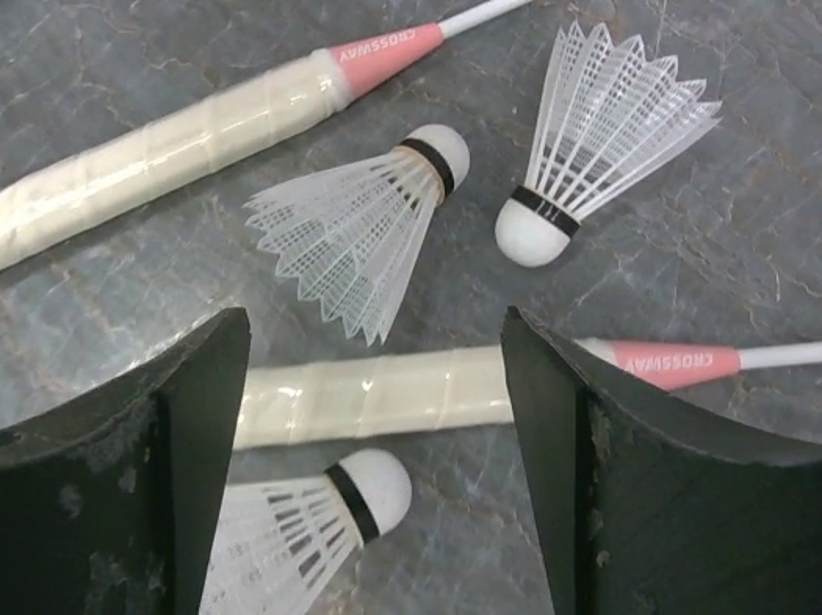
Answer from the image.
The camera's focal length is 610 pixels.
Q1. If the photo is revealed on screen with a downward wipe, which of the shuttlecock located at x=617, y=118 or the long white tube located at x=349, y=399 shows up first?
A1. the shuttlecock

Q2. Suppose an object were set at the exact midpoint of the long white tube located at x=349, y=399 and the shuttlecock located at x=617, y=118. Would it show up left of the long white tube located at x=349, y=399 in the image?
A2. no

Q3. If the robot grabbed the shuttlecock located at x=617, y=118 when it meant to grab the long white tube located at x=349, y=399, did it err to the left or right?
A3. right

